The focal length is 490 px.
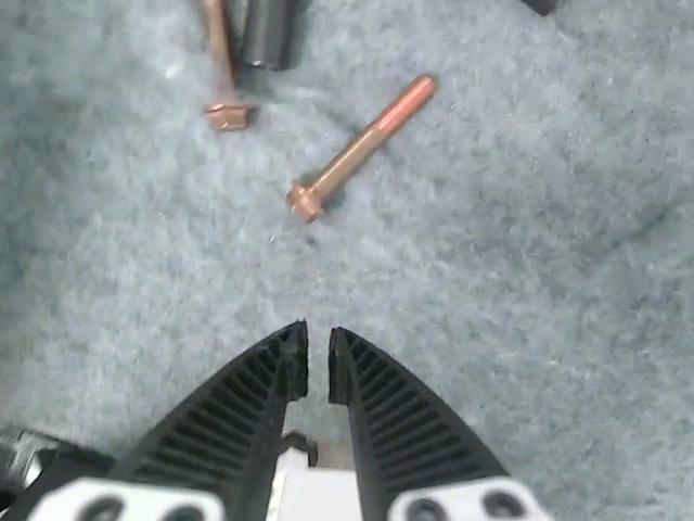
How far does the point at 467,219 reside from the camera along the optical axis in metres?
0.213

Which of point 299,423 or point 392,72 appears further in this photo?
point 299,423

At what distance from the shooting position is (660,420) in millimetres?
233

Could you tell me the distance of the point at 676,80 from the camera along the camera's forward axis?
19.8 centimetres

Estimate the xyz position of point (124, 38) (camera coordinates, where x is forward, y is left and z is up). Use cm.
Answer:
(19.9, 9.5, 9.0)

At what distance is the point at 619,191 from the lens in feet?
0.685

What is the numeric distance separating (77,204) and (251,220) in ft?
0.246

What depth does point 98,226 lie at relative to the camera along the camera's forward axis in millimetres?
214

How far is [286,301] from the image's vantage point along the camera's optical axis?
22.1 cm

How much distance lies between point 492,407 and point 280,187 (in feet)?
0.465

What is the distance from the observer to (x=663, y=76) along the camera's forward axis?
0.650 feet

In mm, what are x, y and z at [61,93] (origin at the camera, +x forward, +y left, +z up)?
(203, 123, 69)

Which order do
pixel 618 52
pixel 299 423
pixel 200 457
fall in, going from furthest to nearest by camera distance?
pixel 299 423 → pixel 618 52 → pixel 200 457

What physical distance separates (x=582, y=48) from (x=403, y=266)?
0.114 meters

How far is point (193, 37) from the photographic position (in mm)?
198

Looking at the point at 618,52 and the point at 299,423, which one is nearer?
the point at 618,52

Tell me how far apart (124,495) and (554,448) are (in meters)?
0.217

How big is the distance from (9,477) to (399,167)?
0.228 meters

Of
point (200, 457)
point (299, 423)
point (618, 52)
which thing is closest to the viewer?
point (200, 457)

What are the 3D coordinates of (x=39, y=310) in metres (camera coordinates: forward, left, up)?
(0.222, 0.144, -0.022)

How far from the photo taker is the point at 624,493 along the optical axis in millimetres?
244

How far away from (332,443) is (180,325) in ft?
0.301

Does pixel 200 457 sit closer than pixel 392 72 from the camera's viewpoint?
Yes
